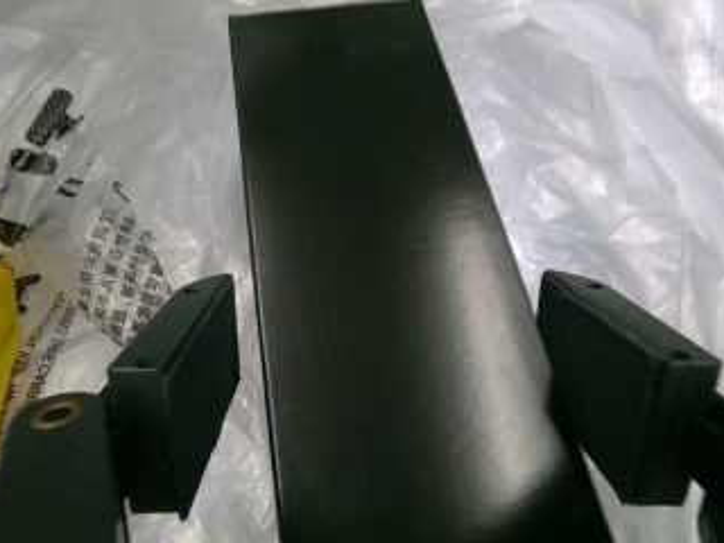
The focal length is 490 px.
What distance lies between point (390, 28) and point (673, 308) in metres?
0.11

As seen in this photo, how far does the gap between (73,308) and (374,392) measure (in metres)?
0.10

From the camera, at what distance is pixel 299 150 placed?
9.9 cm

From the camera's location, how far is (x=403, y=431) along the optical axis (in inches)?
3.00

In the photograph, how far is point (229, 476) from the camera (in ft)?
0.39

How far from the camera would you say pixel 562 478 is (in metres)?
0.07

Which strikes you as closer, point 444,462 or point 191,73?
point 444,462

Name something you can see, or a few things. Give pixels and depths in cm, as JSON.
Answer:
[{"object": "long flat black cardboard box", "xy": [376, 261], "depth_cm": 8.8}]

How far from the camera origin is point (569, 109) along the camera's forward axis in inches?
6.70

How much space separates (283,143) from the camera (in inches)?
3.91

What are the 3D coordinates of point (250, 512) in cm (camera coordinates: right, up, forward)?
(-2.7, -5.8, 11.6)

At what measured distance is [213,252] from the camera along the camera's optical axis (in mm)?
139

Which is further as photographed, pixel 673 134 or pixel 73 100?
pixel 673 134

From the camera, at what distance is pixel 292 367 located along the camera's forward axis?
8.0 centimetres

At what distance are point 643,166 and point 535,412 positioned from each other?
0.12 metres

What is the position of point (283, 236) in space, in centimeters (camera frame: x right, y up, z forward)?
(-1.4, 0.6, 9.0)

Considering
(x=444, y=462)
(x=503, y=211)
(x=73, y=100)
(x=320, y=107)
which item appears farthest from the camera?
(x=503, y=211)
